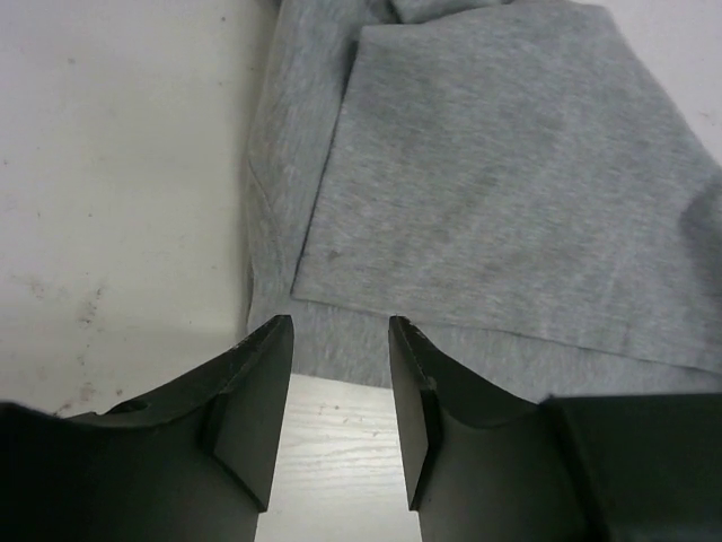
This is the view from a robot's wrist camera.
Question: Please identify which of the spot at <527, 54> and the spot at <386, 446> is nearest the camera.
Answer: the spot at <527, 54>

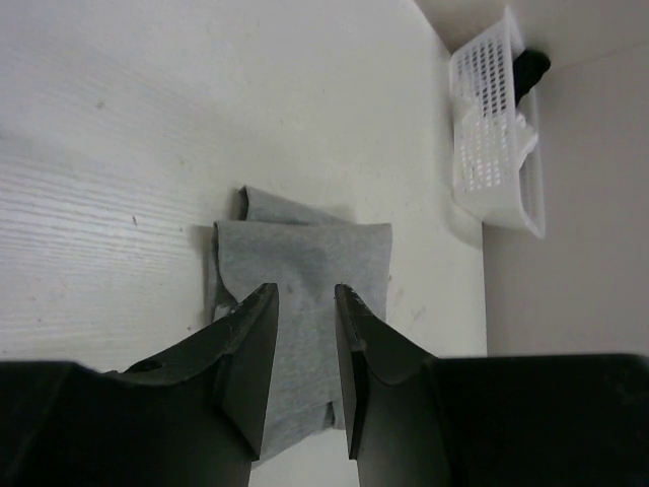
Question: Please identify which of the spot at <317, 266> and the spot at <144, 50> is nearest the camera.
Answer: the spot at <144, 50>

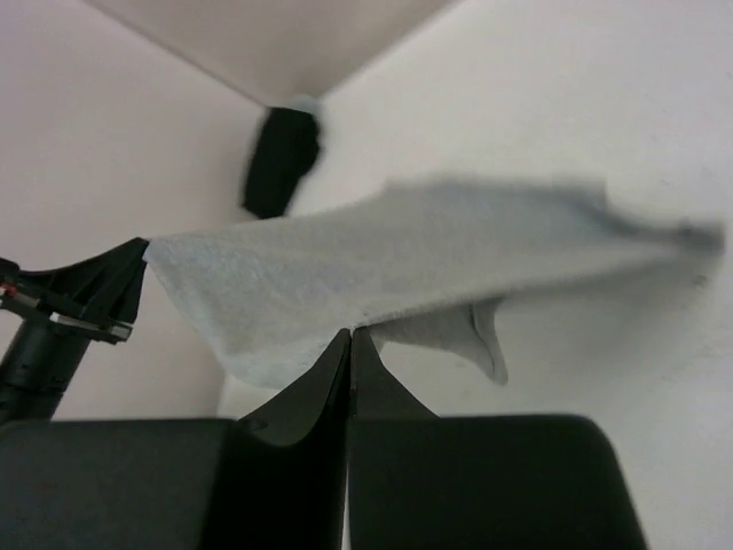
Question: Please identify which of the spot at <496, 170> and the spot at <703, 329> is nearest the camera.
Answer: the spot at <703, 329>

